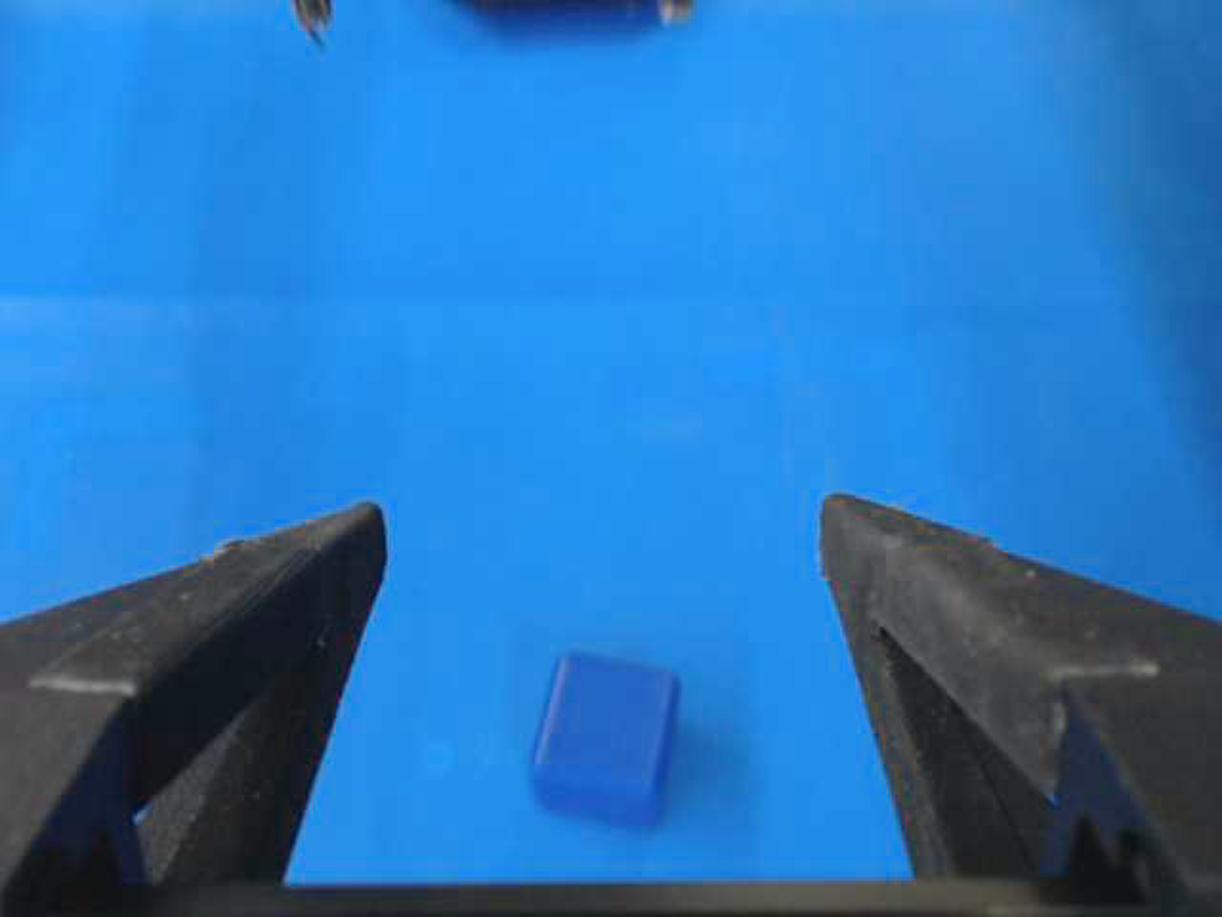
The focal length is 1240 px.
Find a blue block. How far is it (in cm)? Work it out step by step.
Location: (608, 717)
Edges: (591, 815), (621, 662)
Apparent span = sqrt((621 - 591)^2 + (815 - 662)^2) = 156 px
Actual span: about 4.9 cm
Distance from the camera = focal length * actual span / apparent span = 1240 * 4.9 / 156 = 38.9 cm
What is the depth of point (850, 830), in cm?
40.8
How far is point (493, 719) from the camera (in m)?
0.42
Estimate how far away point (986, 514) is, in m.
0.47
